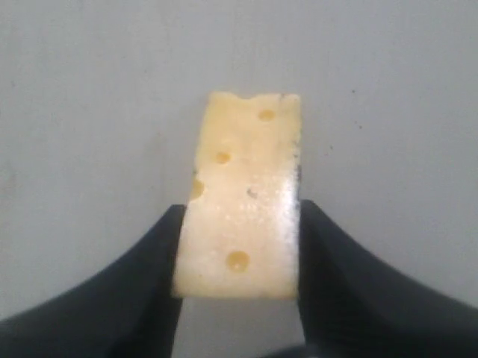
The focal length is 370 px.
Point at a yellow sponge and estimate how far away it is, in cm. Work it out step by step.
Position in the image: (243, 201)
Opposite edges: (191, 194), (297, 196)
Size in the image = sqrt((297 - 191)**2 + (196 - 194)**2) = 106 px
True size ~ 3.2 cm
Depth = focal length * true size / size in the image = 370 * 3.2 / 106 = 11.2 cm
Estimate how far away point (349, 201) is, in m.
0.136
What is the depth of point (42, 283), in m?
0.145
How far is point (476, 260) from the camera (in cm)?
13.3
